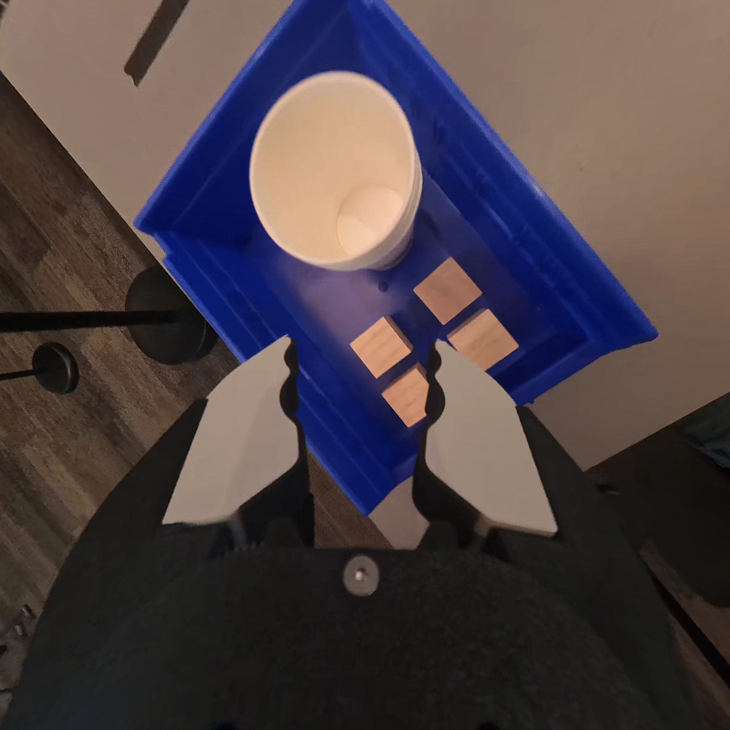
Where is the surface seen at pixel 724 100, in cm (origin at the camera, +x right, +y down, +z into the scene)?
(25.8, -18.9, 21.9)

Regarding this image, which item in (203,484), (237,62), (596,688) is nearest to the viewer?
(596,688)

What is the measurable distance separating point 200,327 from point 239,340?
1.057 m

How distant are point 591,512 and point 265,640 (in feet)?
0.211

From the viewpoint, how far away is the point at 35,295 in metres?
1.379

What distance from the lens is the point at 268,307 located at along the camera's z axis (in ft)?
0.962

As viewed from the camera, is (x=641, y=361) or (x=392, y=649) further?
(x=641, y=361)

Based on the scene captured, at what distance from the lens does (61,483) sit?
157.7 centimetres

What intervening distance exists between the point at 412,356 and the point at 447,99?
7.44 inches

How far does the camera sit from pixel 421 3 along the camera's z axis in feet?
0.820

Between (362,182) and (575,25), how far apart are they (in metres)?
0.215

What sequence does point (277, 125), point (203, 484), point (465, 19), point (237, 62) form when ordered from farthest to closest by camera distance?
point (237, 62) → point (465, 19) → point (277, 125) → point (203, 484)

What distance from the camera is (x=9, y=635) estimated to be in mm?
1901

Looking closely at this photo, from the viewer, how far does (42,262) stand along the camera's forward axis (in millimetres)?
1338

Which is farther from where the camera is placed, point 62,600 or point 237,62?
point 237,62

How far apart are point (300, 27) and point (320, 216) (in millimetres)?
110

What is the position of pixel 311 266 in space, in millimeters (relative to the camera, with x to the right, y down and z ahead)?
(-53, -98, 305)

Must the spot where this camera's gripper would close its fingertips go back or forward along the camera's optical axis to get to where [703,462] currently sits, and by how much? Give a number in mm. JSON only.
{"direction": "forward", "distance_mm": 159}

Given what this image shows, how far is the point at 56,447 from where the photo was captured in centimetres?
153.8

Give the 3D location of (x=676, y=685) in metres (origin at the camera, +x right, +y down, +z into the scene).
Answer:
(0.043, 0.044, 0.042)

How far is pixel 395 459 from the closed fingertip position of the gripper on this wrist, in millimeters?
176

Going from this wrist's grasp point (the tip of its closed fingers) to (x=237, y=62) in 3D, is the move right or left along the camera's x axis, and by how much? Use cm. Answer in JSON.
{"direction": "left", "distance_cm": 12.0}

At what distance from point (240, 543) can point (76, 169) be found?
180.3cm

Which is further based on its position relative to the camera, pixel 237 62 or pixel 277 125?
pixel 237 62

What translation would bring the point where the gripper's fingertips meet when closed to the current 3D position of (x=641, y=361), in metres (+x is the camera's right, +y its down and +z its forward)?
(0.234, 0.007, 0.115)

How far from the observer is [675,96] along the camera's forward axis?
8.85 inches

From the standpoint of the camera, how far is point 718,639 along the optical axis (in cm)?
99.9
